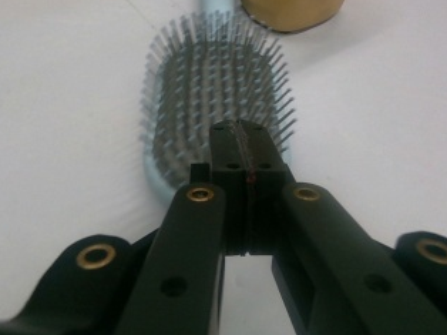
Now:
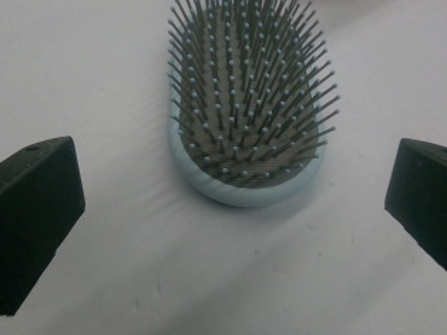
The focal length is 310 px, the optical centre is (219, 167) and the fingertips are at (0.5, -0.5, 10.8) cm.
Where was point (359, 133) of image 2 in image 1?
[328, 157]
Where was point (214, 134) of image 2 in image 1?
[188, 163]
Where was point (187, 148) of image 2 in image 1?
[162, 173]
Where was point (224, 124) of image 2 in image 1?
[197, 153]
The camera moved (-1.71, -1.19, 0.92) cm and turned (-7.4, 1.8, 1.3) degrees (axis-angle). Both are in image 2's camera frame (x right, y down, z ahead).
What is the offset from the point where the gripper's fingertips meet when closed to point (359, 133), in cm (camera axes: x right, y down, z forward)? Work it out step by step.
Match in image 1: (328, 157)
Lens distortion: small
With the camera's turn undone = (328, 157) rotated by (7.4, -1.8, -1.3) degrees = (318, 114)
Parallax in x = 318 - 359 = -41 px
Pixels from centre = 318 - 219 = 99 px
Depth = (focal length · move right - pixels from centre · move ahead) / parallax = (310 · (-1.71) - 99 · 0.92) / (-41) = (-530.1 - 91.08) / (-41) = -621.18 / (-41) = 15.2 cm
Right of the camera = (x - centre x) · depth / focal length = (359 - 219) · 15.2 / 310 = 6.9 cm
Down from the camera = (y - centre y) · depth / focal length = (133 - 167) · 15.2 / 310 = -1.7 cm
Offset = (right, down, depth) - fingertips = (6.9, -1.7, 15.2) - (0.5, -0.5, 10.8) = (6.4, -1.2, 4.4) cm
Between the fingers? no
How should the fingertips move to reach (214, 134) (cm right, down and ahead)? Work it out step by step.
Match in image 1: (188, 163)
Lens distortion: small
With the camera's turn undone = (188, 163) rotated by (7.4, -1.8, -1.3) degrees = (177, 123)
Parallax in x = 177 - 214 = -37 px
Pixels from centre = 177 - 219 = -42 px
Depth = (focal length · move right - pixels from centre · move ahead) / parallax = (310 · (-1.71) - (-42) · 0.92) / (-37) = (-530.1 - (-38.64)) / (-37) = -491.46 / (-37) = 13.3 cm
Right of the camera = (x - centre x) · depth / focal length = (214 - 219) · 13.3 / 310 = -0.2 cm
Down from the camera = (y - centre y) · depth / focal length = (134 - 167) · 13.3 / 310 = -1.4 cm
Offset = (right, down, depth) - fingertips = (-0.2, -1.4, 13.3) - (0.5, -0.5, 10.8) = (-0.7, -0.9, 2.5) cm
Between the fingers? no
